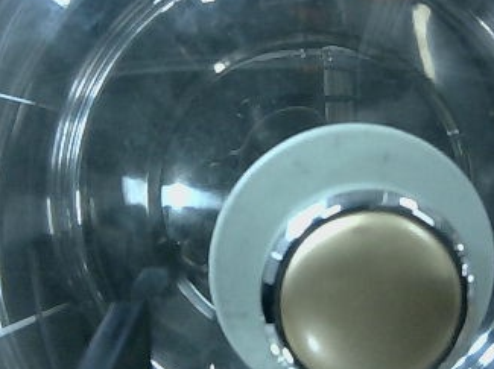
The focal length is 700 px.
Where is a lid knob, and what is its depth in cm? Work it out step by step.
Location: (373, 301)
Endpoints: (286, 342), (455, 258)
Size in pixels = √((455 − 286)² + (342 − 258)²) = 189 px
Real size ≈ 3.4 cm
Distance = focal length × real size ÷ size in pixels = 700 × 3.4 ÷ 189 = 12.6 cm
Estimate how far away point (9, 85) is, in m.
0.184
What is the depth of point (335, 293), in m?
0.125
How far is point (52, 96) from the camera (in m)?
0.189
